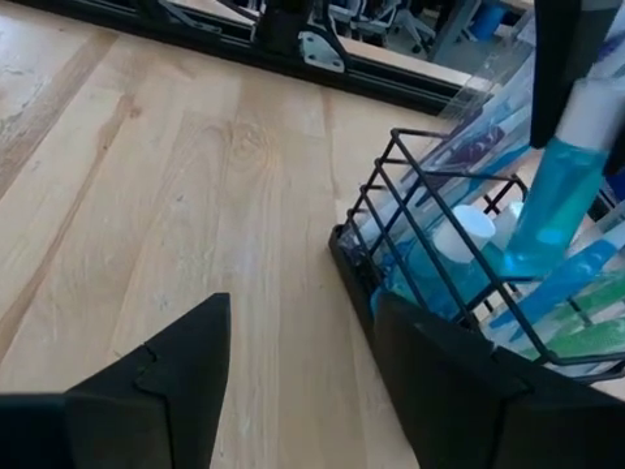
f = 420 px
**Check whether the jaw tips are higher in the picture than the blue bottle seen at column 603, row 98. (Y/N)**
N

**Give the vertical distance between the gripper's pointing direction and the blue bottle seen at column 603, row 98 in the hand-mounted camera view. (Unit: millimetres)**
up: 50 mm

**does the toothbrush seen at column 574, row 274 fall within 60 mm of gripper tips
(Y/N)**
N

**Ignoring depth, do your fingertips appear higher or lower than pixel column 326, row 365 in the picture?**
higher

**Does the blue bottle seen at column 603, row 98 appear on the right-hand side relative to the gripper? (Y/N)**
Y

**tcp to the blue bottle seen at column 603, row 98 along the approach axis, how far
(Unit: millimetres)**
57 mm

